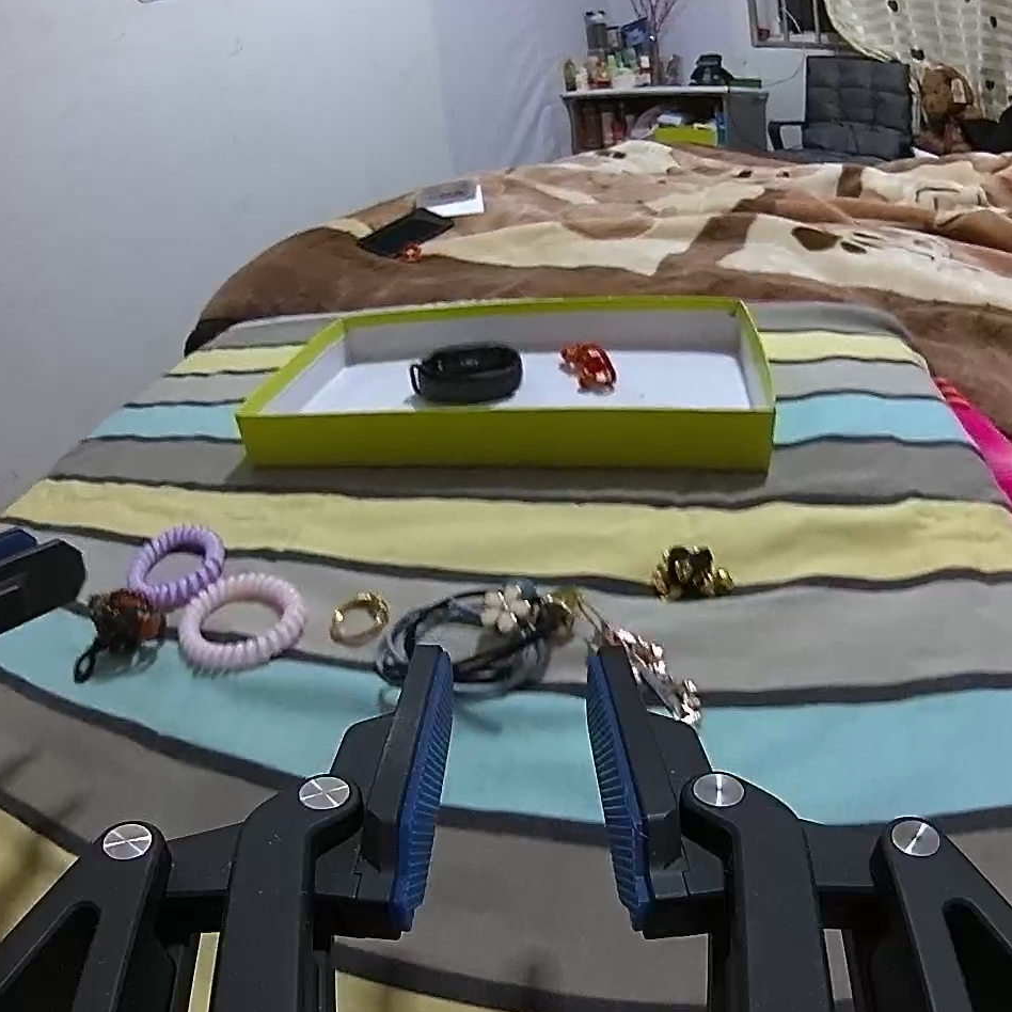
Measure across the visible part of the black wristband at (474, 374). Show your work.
Real span ≈ 6.4 cm
Edge pixels: (411, 374), (521, 374)
Span in the image = 521 - 411 = 110 px
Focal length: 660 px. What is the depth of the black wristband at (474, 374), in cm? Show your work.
Distance from the camera = focal length · real span / span in the image = 660 · 6.4 / 110 = 38.4 cm
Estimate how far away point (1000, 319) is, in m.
0.543
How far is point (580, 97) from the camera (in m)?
2.328
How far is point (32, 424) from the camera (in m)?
1.264
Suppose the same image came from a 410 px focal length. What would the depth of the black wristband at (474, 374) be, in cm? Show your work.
Distance from the camera = focal length · real span / span in the image = 410 · 6.4 / 110 = 23.9 cm
